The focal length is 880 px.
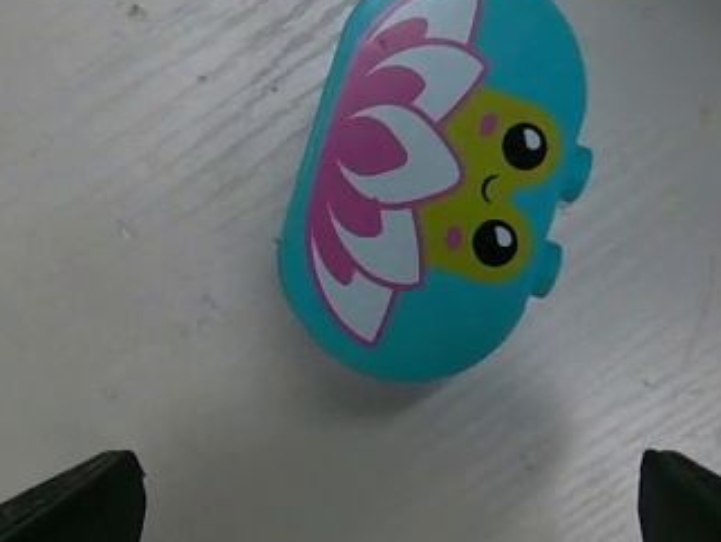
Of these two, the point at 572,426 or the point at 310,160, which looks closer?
the point at 310,160

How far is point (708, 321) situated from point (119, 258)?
0.365ft

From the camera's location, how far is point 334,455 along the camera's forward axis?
16.0 cm

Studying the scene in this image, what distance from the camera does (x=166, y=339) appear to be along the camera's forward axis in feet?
0.52

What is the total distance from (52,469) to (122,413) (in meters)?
0.02

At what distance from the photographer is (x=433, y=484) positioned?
0.16 meters

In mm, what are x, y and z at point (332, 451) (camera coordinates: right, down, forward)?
(-5, 33, 160)

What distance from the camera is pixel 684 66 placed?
16.7 centimetres

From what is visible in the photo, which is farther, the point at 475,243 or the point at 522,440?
the point at 522,440

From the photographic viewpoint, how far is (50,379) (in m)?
0.16

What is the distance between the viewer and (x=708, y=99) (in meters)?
0.17

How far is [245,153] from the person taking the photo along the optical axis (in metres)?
0.16

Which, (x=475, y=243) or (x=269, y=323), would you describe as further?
(x=269, y=323)

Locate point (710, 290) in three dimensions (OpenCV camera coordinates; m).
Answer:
(0.068, 0.004, 0.168)

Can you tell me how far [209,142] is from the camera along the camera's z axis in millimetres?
159

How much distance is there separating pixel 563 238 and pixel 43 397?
9.8 centimetres

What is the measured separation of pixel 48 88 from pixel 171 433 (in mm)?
63

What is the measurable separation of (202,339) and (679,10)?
0.11m

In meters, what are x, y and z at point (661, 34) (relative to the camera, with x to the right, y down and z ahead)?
(0.057, -0.044, 0.167)

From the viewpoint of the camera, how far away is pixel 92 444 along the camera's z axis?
15.6 cm

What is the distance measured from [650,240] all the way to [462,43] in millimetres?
60
